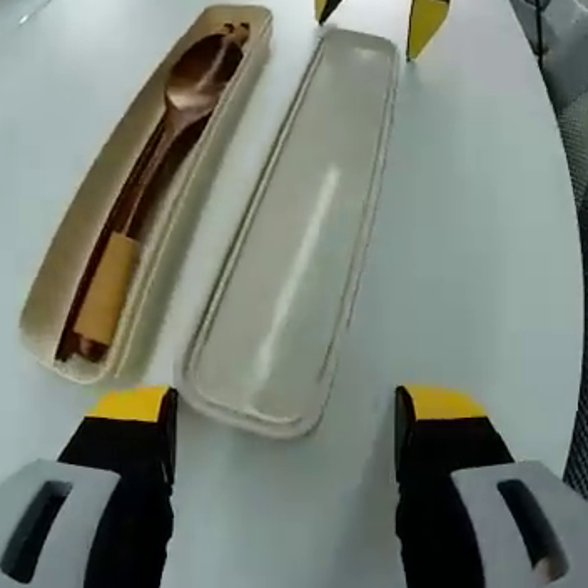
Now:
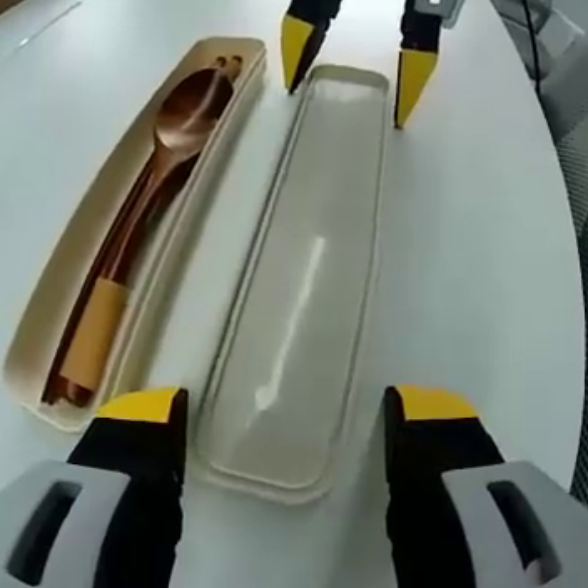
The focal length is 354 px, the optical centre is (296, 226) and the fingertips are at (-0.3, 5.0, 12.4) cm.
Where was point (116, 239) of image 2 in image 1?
[129, 195]
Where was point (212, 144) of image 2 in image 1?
[222, 106]
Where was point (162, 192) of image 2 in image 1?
[174, 151]
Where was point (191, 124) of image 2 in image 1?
[201, 86]
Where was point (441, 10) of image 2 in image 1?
out of view
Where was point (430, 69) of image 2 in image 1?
[441, 17]
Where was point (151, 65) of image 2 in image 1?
[155, 38]
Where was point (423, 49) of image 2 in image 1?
out of view
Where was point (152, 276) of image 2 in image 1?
[165, 232]
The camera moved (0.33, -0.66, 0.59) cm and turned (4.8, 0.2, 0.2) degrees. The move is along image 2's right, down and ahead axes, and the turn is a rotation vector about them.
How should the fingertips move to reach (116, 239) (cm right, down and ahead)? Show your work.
In image 1: (129, 195)
Lens distortion: too large to triangulate
Depth by eye ≈ 14.4 cm
Right of the camera ≈ -8.1 cm
Down from the camera ≈ 0.6 cm
From the fingertips = (right, down, depth) − fingertips = (-8.1, 0.6, 14.4) − (-0.3, 5.0, 12.4) = (-7.8, -4.4, 2.0) cm
If I closed now, would that point be between the fingertips? no
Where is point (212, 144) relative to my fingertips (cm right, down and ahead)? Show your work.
In image 1: (222, 106)
Lens distortion: too large to triangulate
Depth by eye ≈ 16.4 cm
Right of the camera = (x − centre x) × depth ÷ focal length = (212 − 296) × 16.4 ÷ 354 = -3.9 cm
Down from the camera = (y − centre y) × depth ÷ focal length = (144 − 226) × 16.4 ÷ 354 = -3.8 cm
From the fingertips = (right, down, depth) − fingertips = (-3.9, -3.8, 16.4) − (-0.3, 5.0, 12.4) = (-3.6, -8.8, 4.0) cm
If I closed now, would that point be between the fingertips? no
